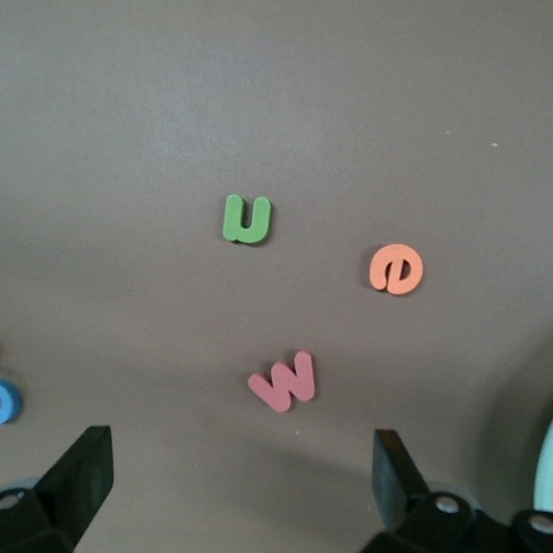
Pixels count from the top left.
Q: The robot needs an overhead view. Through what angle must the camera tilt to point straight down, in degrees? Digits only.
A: 7
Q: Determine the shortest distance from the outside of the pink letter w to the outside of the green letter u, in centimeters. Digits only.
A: 6.1
